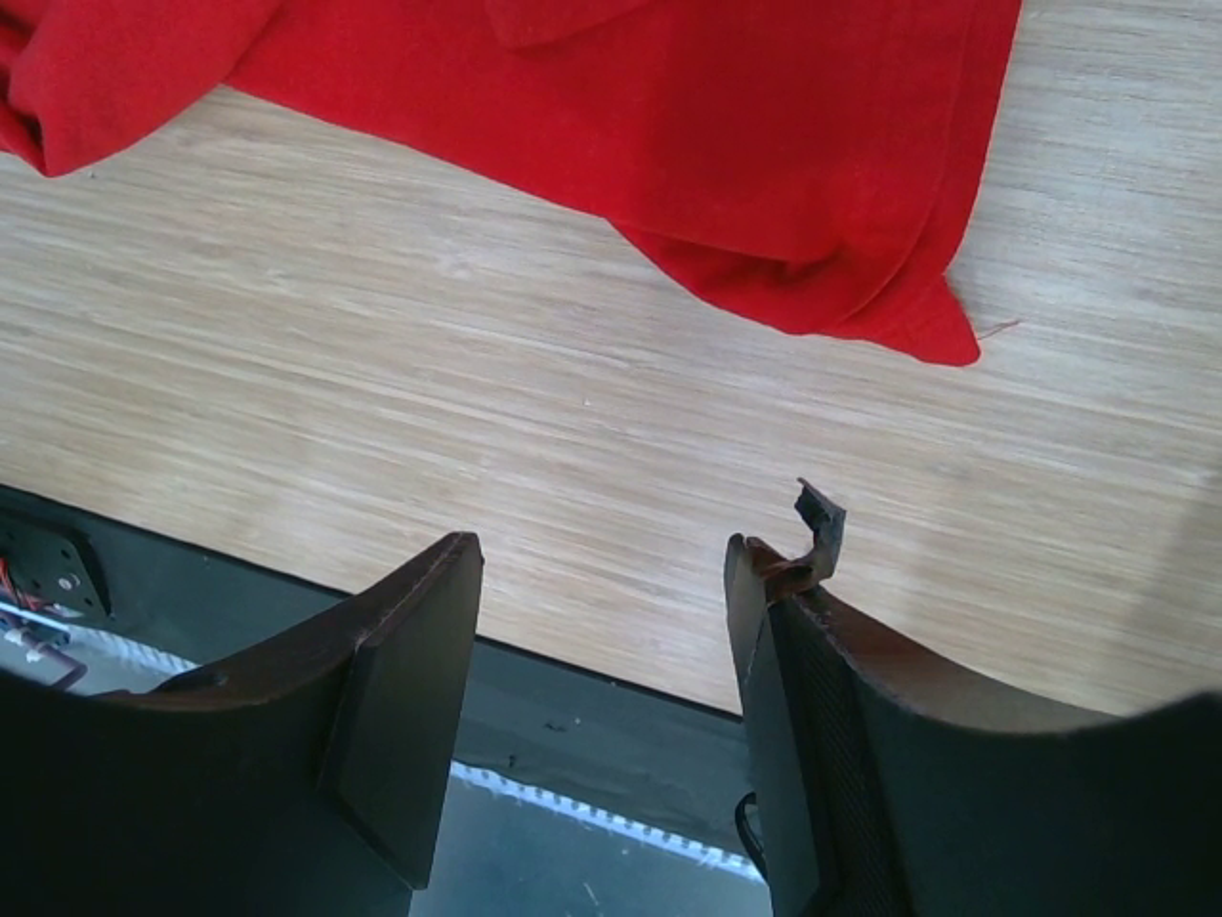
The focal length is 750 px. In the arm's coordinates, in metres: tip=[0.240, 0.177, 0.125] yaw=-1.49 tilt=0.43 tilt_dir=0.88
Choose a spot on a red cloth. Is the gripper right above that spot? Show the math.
Red cloth: pixel (783, 148)
Spot straight below the gripper: (717, 330)
Error right in the picture: about 0.017 m
Error up in the picture: about 0.062 m
Picture right, in the arm's axes = (cos(yaw), sin(yaw)) = (cos(-1.49), sin(-1.49)) = (0.081, -0.997)
Picture up, in the arm's axes = (-sin(yaw), cos(yaw)) = (0.997, 0.081)
Move = error right * picture right + error up * picture up = 0.017 * (0.081, -0.997) + 0.062 * (0.997, 0.081) = (0.063, -0.012) m
Goal = tip + move = (0.240, 0.177) + (0.063, -0.012) = (0.303, 0.165) m
Distance to move = sqrt(0.063^2 + (-0.012)^2) = 0.064 m
Lined up (within 0.02 m)? 0.064 >= 0.02, so no
